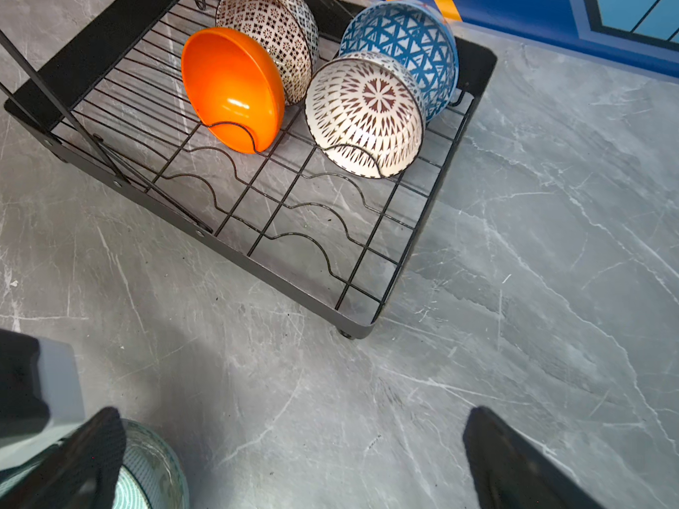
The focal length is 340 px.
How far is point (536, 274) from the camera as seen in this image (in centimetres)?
33.4

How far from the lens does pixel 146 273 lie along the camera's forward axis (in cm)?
31.0

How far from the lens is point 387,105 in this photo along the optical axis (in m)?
0.32

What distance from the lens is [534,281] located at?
0.33 m

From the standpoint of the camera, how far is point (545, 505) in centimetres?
7.6

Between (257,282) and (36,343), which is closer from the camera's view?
(36,343)

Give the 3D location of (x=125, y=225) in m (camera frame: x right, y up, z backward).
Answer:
(-0.226, 0.028, -0.326)

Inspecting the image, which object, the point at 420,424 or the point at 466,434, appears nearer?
the point at 466,434

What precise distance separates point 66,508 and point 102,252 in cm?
31.1

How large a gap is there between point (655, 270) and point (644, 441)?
0.14 m

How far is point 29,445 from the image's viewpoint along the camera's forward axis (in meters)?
0.09

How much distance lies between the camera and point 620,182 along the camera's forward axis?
37.2 centimetres

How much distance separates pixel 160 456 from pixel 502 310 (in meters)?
0.29

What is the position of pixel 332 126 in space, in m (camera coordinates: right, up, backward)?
(-0.010, 0.124, -0.339)

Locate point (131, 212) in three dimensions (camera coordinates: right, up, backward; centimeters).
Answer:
(-22.2, 4.2, -33.1)

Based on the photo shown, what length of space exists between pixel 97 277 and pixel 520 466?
0.36m

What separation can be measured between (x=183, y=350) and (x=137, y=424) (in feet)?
0.24

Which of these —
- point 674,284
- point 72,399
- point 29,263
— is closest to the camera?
point 72,399

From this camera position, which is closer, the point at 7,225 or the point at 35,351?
the point at 35,351

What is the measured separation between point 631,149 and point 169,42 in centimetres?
55.8

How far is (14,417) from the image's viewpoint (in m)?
0.09

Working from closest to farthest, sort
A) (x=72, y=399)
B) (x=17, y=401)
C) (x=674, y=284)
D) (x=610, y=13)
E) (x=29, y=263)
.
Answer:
(x=17, y=401)
(x=72, y=399)
(x=29, y=263)
(x=674, y=284)
(x=610, y=13)

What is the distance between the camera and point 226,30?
26.6 centimetres
